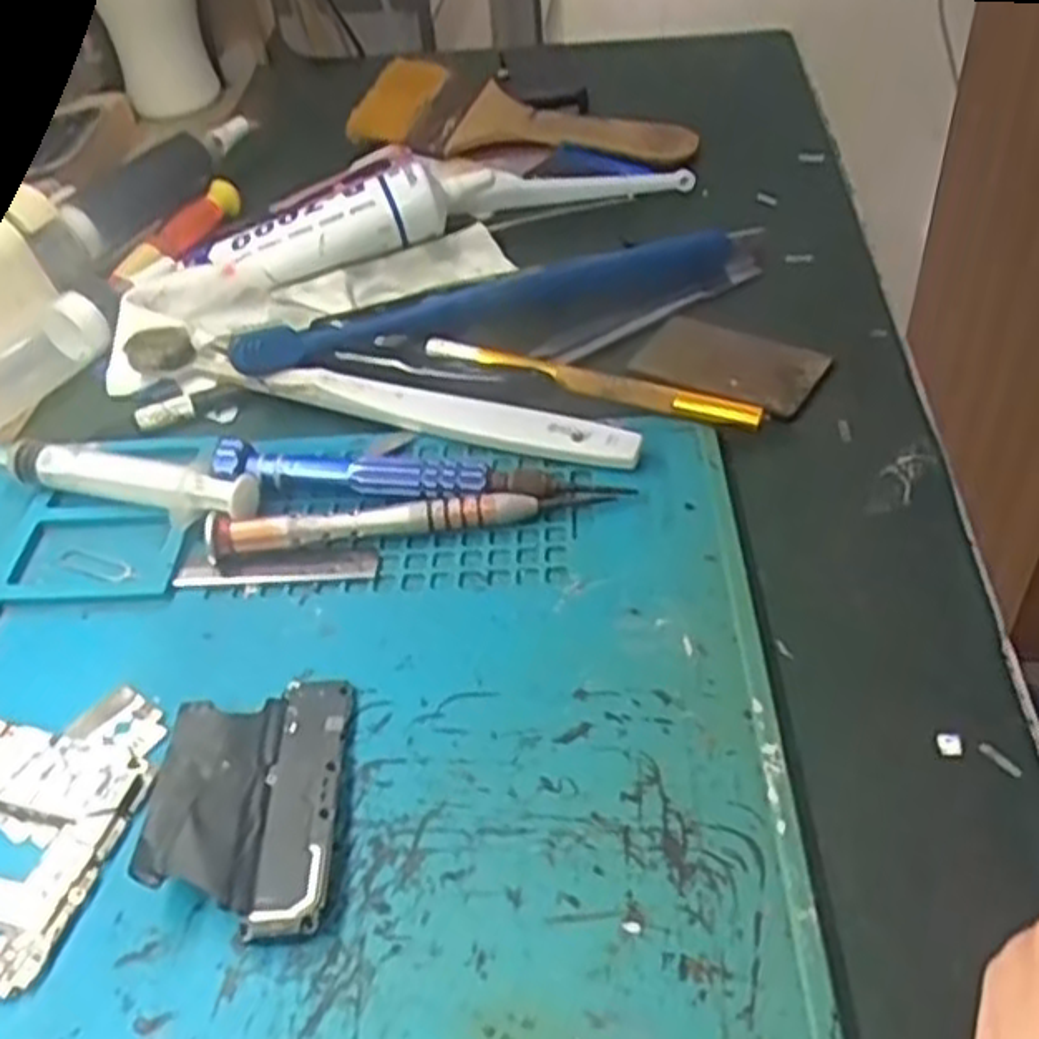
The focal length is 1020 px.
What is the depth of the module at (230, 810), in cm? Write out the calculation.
Edges: (296, 683), (296, 936)
Actual size parallel to the image plane: about 5.7 cm
Size in pixels = 936 - 683 = 253 px
Distance from the camera = focal length * actual size / size in pixels = 1020 * 5.7 / 253 = 23.0 cm
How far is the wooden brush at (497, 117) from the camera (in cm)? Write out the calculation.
Edges: (361, 98), (699, 152)
Actual size parallel to the image plane: about 16.3 cm
Size in pixels = sqrt((699 - 361)^2 + (152 - 98)^2) = 342 px
Distance from the camera = focal length * actual size / size in pixels = 1020 * 16.3 / 342 = 48.6 cm
